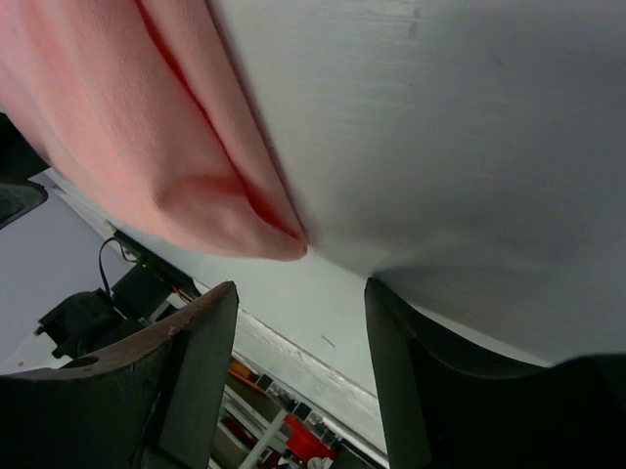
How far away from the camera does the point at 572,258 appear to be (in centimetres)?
7.7

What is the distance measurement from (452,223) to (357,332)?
12.7 centimetres

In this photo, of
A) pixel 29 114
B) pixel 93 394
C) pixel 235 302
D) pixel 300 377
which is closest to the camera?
pixel 93 394

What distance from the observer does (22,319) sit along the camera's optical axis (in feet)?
2.282

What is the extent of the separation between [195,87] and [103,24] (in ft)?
0.080

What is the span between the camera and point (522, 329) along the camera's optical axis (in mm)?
106

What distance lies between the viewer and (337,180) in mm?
108

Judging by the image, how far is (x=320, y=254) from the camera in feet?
0.517

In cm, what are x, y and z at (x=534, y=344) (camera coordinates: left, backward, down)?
(-6.2, -10.8, 3.0)

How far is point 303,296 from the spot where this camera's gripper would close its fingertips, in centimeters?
7.0

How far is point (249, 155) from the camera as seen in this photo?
4.70 inches

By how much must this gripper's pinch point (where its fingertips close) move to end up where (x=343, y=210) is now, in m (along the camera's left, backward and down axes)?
(-0.014, 0.030, -0.027)

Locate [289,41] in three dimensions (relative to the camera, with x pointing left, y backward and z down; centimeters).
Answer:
(0.5, -8.1, -4.1)

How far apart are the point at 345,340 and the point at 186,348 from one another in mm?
155

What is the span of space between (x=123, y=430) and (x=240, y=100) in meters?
0.083

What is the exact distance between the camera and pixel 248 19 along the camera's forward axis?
8.3cm

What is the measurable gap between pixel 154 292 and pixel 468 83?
505 millimetres

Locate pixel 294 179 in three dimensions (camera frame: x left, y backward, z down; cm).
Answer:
(0.6, -12.3, -1.9)

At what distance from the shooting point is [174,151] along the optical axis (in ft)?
0.377

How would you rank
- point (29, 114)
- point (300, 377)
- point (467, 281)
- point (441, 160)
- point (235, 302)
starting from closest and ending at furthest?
point (441, 160)
point (467, 281)
point (235, 302)
point (29, 114)
point (300, 377)

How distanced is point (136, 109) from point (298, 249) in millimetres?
73

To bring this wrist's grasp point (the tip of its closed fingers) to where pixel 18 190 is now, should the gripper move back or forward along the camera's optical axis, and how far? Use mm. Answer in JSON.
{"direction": "forward", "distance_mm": 79}

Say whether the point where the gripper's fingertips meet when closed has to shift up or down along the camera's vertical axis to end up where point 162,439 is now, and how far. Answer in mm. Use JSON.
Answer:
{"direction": "down", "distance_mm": 21}

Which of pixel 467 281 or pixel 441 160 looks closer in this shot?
pixel 441 160

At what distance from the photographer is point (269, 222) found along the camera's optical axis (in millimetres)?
141

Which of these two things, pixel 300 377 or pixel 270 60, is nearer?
pixel 270 60
